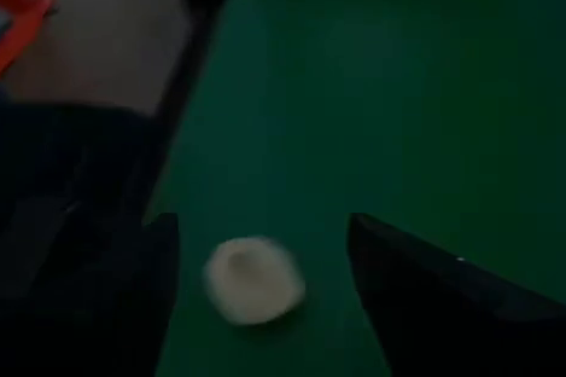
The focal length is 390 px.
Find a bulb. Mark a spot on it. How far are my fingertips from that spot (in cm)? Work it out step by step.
Where the fingertips would meet: pixel (269, 228), depth ≈ 10.9 cm
Bulb: pixel (254, 280), depth ≈ 14.6 cm
Ahead = object depth - fingertip depth = 14.6 - 10.9 = 3.7 cm
Right of the fingertips ≈ -0.2 cm
Down from the fingertips ≈ 2.6 cm
Straight-line distance = √(ahead² + right² + down²) = √(3.7² + (-0.2)² + 2.6²) = 4.5 cm
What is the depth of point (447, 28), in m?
0.226
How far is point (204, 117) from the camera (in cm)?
23.0
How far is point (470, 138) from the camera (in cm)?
18.0
